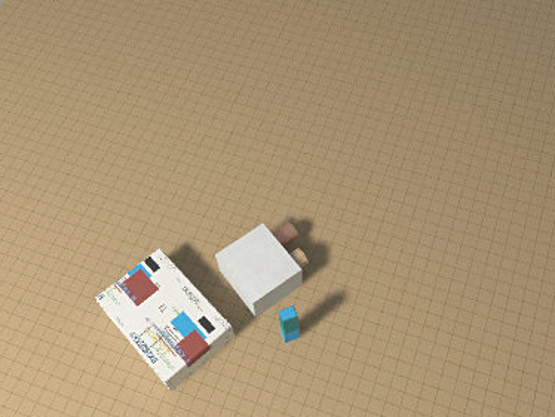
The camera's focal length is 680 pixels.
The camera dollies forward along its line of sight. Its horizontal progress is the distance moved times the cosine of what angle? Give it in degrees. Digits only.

60

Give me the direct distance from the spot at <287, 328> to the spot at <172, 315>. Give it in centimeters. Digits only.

10.4

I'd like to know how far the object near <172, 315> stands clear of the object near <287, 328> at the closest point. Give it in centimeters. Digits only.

4.3

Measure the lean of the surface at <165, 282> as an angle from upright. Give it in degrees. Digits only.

90

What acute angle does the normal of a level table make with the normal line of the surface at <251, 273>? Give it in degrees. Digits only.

0

